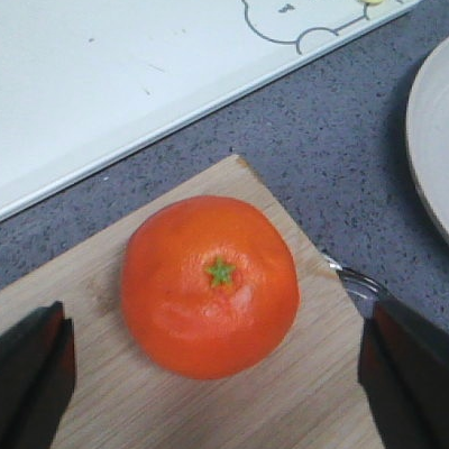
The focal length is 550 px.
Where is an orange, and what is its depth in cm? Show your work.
Position in the image: (211, 294)
Edge pixels: (157, 212), (257, 361)
Apparent size = √((257 − 157)² + (361 − 212)²) = 179 px
Real size ≈ 6.9 cm
Distance = focal length × real size ÷ apparent size = 550 × 6.9 ÷ 179 = 21.2 cm
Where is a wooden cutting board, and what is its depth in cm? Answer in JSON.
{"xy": [278, 432], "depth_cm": 22.9}
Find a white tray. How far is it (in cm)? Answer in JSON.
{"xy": [49, 72], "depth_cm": 30.8}
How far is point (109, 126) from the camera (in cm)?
29.6
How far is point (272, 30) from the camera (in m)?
0.34
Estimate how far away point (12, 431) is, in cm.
9.2
